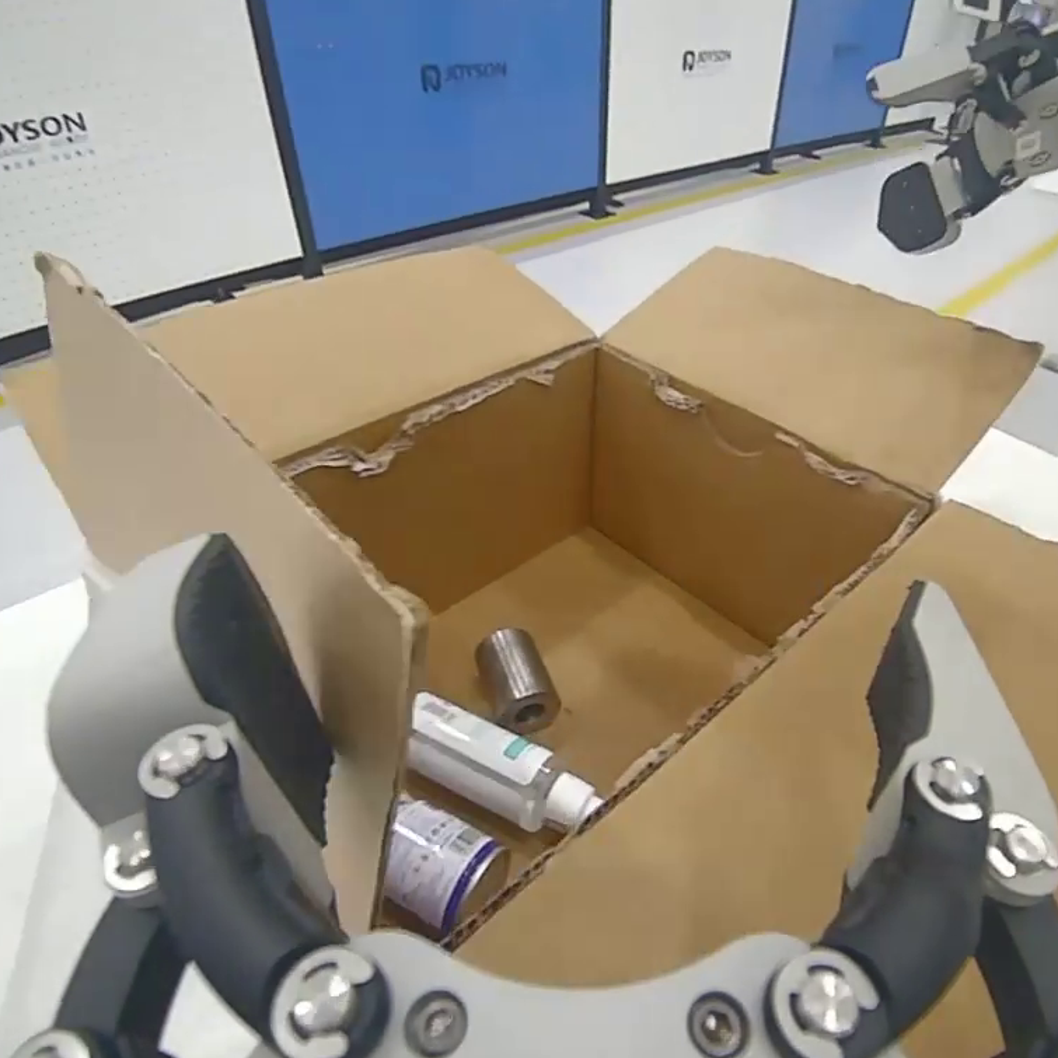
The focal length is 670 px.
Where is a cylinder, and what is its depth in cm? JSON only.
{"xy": [521, 680], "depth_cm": 38.3}
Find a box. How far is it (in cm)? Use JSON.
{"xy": [817, 377], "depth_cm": 38.5}
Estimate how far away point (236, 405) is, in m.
0.335
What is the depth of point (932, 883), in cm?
7.3
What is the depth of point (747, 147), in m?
3.714
